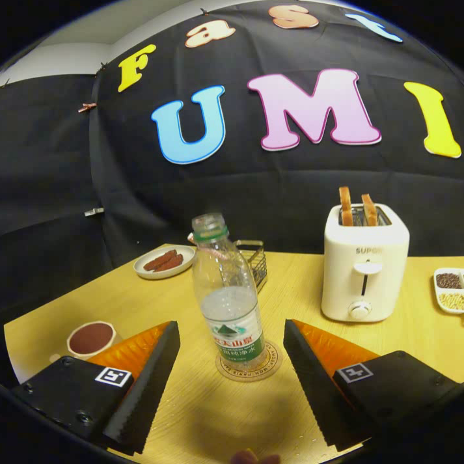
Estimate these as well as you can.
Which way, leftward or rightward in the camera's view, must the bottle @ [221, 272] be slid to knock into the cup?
leftward

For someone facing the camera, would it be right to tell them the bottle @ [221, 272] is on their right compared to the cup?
no

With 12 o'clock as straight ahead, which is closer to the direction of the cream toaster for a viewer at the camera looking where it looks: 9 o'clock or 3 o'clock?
3 o'clock

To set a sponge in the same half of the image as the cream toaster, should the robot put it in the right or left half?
right

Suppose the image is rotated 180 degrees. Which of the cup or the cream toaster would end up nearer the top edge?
the cup

